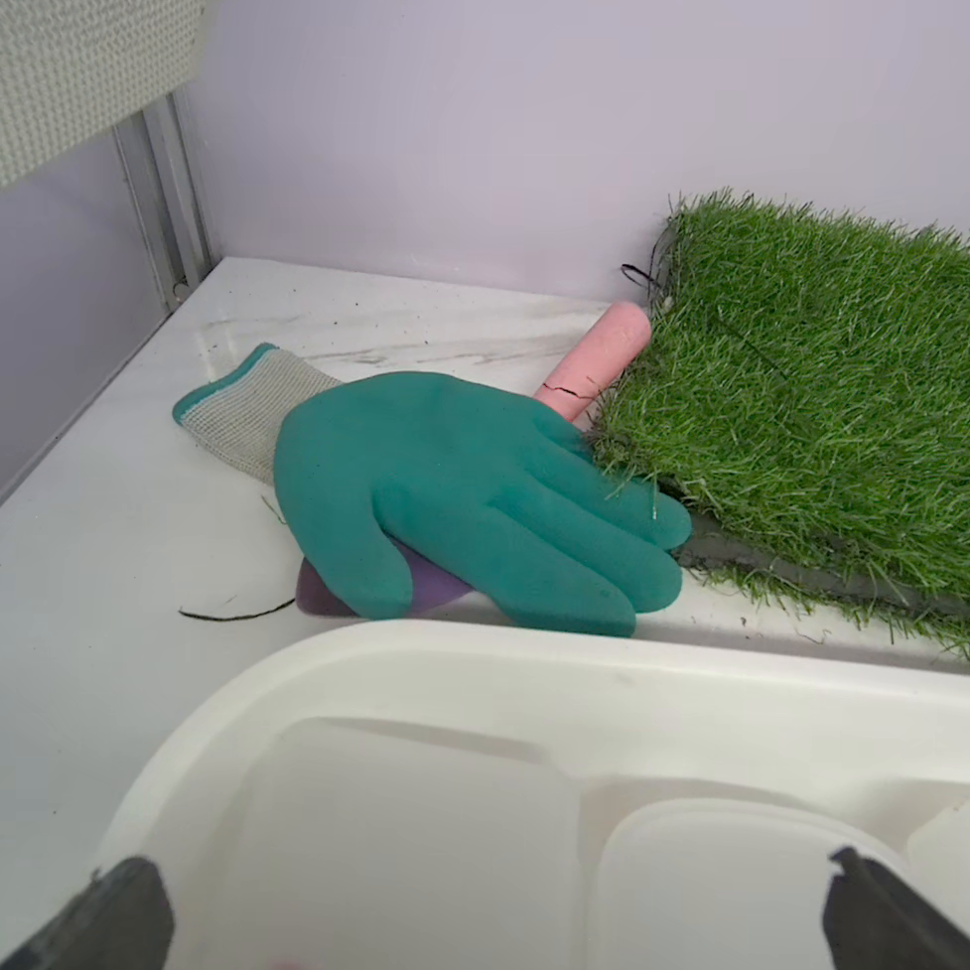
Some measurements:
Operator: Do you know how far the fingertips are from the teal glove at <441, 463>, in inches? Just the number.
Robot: 7.3
